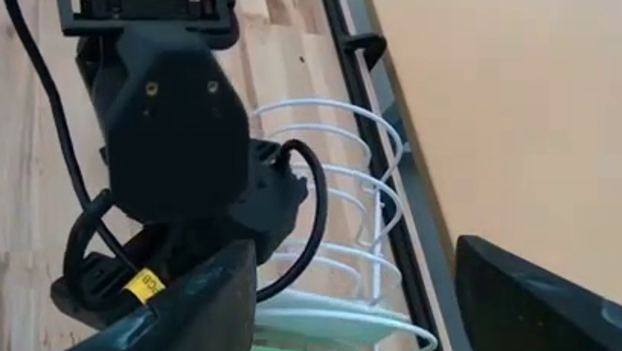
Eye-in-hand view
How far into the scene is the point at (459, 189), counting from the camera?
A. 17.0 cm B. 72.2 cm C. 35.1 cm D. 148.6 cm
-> B.
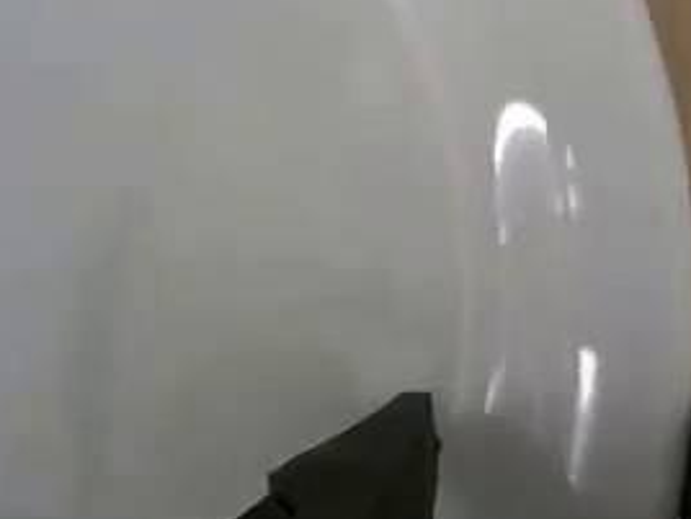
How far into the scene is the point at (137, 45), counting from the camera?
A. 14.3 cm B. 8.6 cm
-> A.
